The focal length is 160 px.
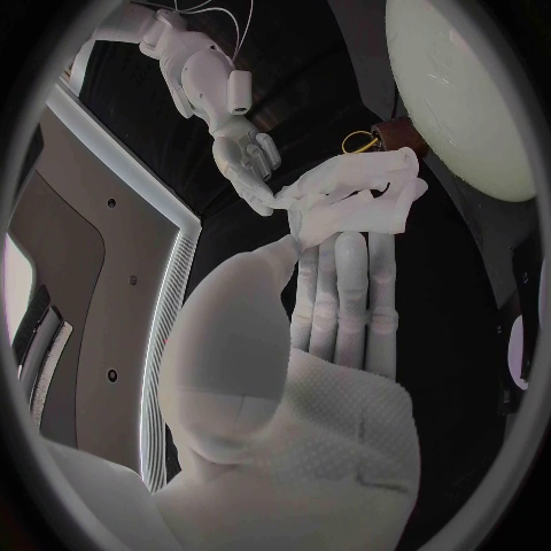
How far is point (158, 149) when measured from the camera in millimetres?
864

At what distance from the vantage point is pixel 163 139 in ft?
2.622

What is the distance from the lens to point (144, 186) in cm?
95.7

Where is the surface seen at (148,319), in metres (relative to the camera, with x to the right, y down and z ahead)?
(-0.954, 0.256, 0.920)

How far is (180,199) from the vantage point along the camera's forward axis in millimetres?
1281

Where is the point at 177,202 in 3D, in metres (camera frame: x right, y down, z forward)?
(-0.941, -0.566, 1.247)

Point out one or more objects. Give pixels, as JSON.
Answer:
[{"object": "mask", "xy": [357, 195]}]

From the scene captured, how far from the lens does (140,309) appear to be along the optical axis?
0.875 meters

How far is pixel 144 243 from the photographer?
3.113 ft

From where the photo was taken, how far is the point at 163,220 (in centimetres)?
111.3

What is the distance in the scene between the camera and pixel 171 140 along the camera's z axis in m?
0.814
